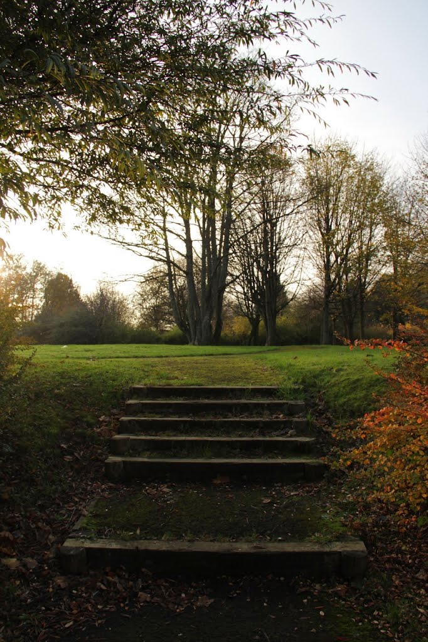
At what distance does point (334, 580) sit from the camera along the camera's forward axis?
333 centimetres

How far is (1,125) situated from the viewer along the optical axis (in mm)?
4387

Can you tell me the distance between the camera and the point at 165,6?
531 cm

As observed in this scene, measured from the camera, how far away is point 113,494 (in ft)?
14.8

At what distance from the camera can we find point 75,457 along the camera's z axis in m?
5.04

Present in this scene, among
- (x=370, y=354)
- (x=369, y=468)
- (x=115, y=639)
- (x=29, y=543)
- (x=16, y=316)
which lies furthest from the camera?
(x=370, y=354)

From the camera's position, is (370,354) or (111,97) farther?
(370,354)

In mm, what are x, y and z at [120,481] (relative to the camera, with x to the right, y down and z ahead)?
(-1083, 1857, 4812)

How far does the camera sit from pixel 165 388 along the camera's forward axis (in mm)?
6879

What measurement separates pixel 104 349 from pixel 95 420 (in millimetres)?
7639

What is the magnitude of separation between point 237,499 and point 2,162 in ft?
16.0

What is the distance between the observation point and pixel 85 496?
4492 millimetres

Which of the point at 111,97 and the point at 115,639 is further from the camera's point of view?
the point at 111,97

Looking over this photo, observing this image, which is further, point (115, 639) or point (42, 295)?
point (42, 295)

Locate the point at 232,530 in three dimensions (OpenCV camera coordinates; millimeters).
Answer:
(169, 1914, 3814)

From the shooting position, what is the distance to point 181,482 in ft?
15.7

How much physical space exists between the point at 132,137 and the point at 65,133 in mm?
785

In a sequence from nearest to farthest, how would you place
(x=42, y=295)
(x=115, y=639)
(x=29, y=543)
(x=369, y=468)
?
(x=115, y=639) → (x=29, y=543) → (x=369, y=468) → (x=42, y=295)

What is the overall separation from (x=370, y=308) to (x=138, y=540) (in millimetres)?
28104

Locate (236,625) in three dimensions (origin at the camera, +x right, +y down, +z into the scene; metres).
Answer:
(0.16, 2.08, 2.85)

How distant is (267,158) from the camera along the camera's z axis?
6594mm

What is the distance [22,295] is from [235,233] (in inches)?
722

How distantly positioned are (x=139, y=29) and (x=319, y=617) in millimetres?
6515
